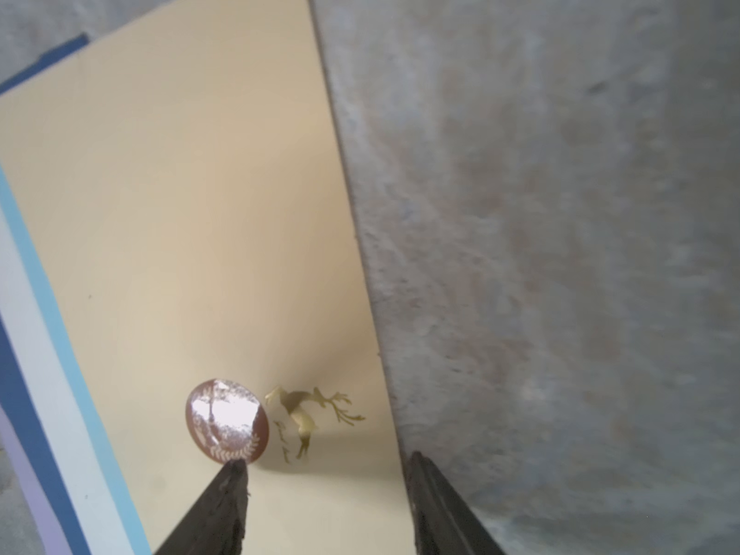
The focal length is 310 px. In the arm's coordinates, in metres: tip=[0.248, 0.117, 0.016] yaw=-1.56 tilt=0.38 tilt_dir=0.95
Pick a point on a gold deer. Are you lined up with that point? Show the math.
Gold deer: pixel (296, 402)
Spot straight below the gripper: (335, 450)
Offset right in the picture: about -0.014 m
Offset up in the picture: about 0.014 m
Picture right, in the arm's axes = (cos(yaw), sin(yaw)) = (cos(-1.56), sin(-1.56)) = (0.011, -1.000)
Picture up, in the arm's axes = (-sin(yaw), cos(yaw)) = (1.000, 0.011)
Move = offset right * picture right + offset up * picture up = -0.014 * (0.011, -1.000) + 0.014 * (1.000, 0.011) = (0.014, 0.014) m
New position = tip + move = (0.248, 0.117) + (0.014, 0.014) = (0.262, 0.131) m
Distance to move = sqrt(0.014^2 + 0.014^2) = 0.01980 m
Lined up (within 0.02 m)? 0.01980 < 0.02, so yes
